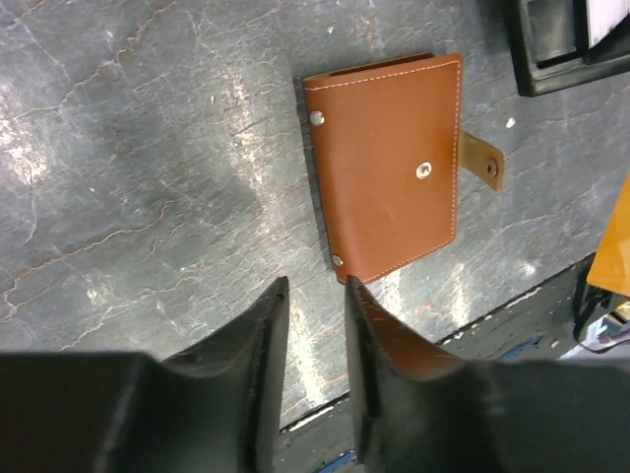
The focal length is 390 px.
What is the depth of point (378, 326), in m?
0.096
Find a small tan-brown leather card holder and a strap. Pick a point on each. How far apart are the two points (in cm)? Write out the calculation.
Small tan-brown leather card holder: pixel (390, 145), depth ≈ 18.1 cm
Strap: pixel (477, 155), depth ≈ 19.9 cm
Difference in the image plane ≈ 4.9 cm
Depth difference = 19.9 − 18.1 = 1.8 cm
Straight-line distance = √(difference in the image plane² + depth difference²) = √(4.9² + 1.8²) = 5.2 cm
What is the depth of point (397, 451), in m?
0.062
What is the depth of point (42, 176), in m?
0.137
